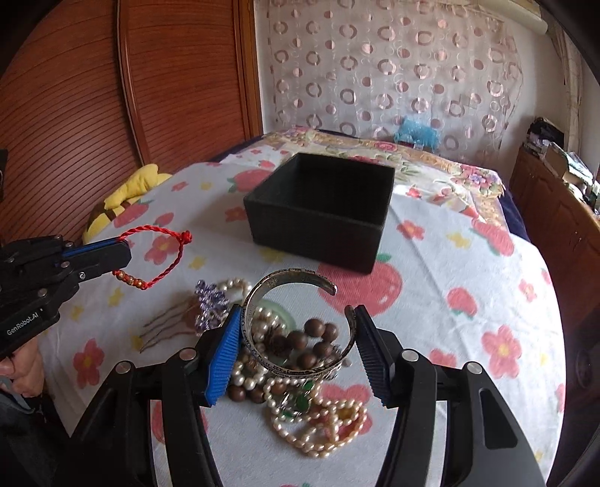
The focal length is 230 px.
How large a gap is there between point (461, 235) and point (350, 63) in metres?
1.940

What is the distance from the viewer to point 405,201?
290 mm

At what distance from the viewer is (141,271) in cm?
22.3

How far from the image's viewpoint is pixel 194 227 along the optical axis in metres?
0.272

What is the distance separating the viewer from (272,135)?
1.246 meters

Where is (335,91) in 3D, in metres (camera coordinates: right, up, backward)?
(0.319, 1.395, -1.628)

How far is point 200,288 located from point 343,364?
0.129 meters

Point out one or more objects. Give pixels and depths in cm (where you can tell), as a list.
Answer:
- red cord bracelet (165, 255)
- bed (469, 337): 14.7 cm
- silver cuff (263, 300)

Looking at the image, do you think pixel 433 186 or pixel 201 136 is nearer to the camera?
pixel 433 186

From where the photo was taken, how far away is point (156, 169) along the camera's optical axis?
23.04 inches

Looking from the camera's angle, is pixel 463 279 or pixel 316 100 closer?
pixel 463 279

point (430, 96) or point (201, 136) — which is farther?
point (430, 96)

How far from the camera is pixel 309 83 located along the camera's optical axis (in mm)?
1665

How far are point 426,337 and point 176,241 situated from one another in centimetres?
28.4

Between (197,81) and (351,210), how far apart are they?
1.046 metres

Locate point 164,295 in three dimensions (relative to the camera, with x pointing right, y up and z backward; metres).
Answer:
(-0.133, -0.042, -0.198)

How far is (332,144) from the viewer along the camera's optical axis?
1.221 meters

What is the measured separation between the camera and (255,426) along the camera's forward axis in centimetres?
11.8
